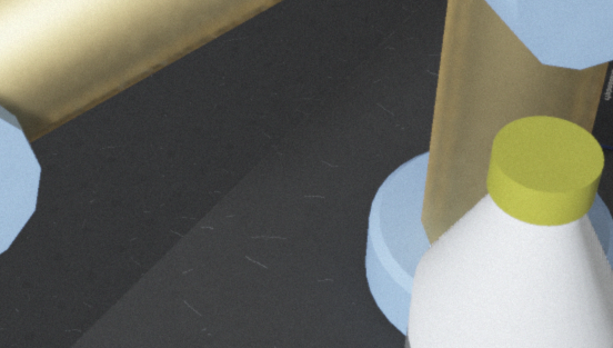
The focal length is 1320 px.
point (598, 315) depth (cm):
38.5
the bottle at pixel (513, 311)–point (411, 266) distance (cm):
17.2
closer one (point (411, 266), point (424, 340)):
point (424, 340)
nearer of point (353, 215) and point (534, 330):
point (534, 330)
range to the bottle at pixel (513, 311) (cm):
37.6
